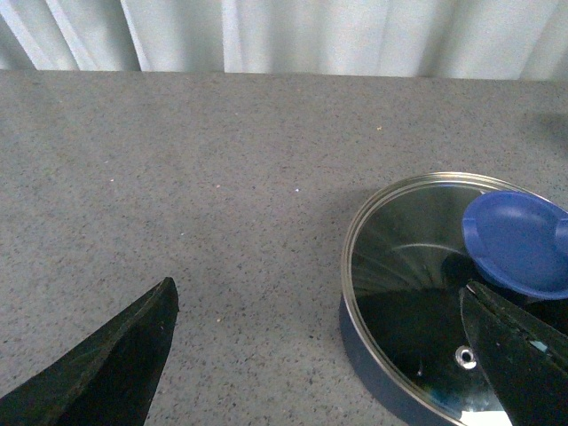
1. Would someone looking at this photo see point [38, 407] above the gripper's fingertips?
no
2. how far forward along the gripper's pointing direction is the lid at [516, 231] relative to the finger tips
approx. 77 millimetres
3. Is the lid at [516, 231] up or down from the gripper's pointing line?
down
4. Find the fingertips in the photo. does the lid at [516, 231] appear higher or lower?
higher
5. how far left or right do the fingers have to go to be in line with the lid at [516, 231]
right: 112 millimetres
